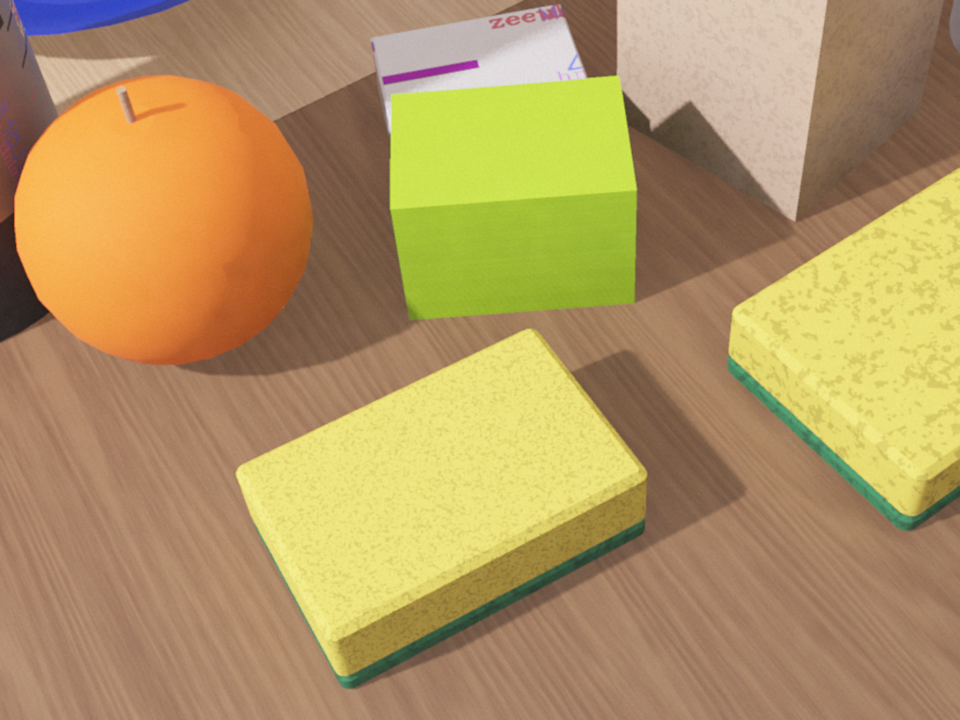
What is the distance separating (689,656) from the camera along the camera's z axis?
342mm

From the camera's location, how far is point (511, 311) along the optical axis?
41.3 cm

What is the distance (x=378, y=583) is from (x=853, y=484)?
0.127m

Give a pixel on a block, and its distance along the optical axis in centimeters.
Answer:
[513,198], 37.8 centimeters

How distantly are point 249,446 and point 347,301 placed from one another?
0.185 feet

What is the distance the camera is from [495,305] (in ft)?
1.349

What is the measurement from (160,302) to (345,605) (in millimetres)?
95

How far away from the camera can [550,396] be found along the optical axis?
359 millimetres

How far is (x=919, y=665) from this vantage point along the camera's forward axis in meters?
0.336

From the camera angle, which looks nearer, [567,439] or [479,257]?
[567,439]

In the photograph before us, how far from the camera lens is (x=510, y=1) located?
0.503 metres

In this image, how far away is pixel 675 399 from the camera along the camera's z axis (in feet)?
1.280

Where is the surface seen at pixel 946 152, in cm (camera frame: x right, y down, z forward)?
(14.5, -6.4, 44.2)

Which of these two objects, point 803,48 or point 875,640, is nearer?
point 875,640

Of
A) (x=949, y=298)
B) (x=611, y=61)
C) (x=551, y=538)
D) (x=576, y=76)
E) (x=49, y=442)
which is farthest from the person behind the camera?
(x=611, y=61)

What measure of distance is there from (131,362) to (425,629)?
0.130 metres

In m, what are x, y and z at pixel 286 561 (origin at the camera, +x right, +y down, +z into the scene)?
(-0.046, 0.048, 0.336)

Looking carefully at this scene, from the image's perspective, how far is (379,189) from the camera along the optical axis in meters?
0.449
